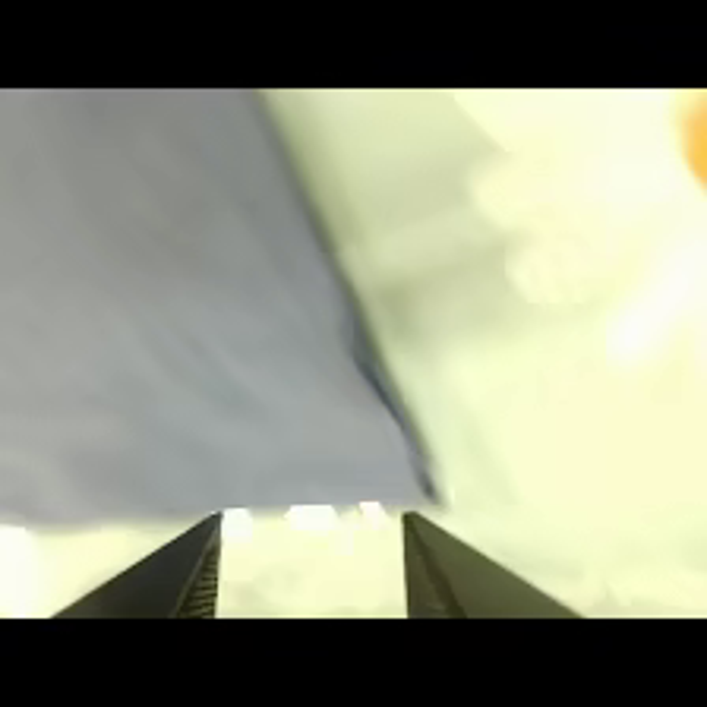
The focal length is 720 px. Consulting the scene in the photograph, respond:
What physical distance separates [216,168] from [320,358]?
0.209ft

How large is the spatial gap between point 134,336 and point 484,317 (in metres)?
0.128

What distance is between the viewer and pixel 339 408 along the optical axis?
23.3 cm

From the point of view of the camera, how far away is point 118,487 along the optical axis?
319mm

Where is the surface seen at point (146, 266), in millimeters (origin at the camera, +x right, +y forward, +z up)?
(-52, 237, 41)

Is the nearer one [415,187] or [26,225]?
[415,187]

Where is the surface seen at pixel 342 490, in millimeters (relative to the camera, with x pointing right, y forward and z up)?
(12, 254, -34)

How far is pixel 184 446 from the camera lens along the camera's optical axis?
11.07 inches

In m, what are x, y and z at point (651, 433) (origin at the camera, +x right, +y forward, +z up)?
(0.089, 0.188, -0.011)

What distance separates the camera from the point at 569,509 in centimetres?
21.3

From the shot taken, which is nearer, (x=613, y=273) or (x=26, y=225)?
(x=613, y=273)

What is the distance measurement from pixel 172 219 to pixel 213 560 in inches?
4.15

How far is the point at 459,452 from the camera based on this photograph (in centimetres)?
22.0

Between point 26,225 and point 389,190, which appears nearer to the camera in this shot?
point 389,190

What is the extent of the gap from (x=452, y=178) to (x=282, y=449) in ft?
0.387

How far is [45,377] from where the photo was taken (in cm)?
29.6

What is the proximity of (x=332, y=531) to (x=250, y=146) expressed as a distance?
142 mm

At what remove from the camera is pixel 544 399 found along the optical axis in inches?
7.71

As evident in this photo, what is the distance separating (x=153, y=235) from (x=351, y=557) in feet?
0.449

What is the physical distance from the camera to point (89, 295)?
257mm

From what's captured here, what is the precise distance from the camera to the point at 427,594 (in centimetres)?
17.1
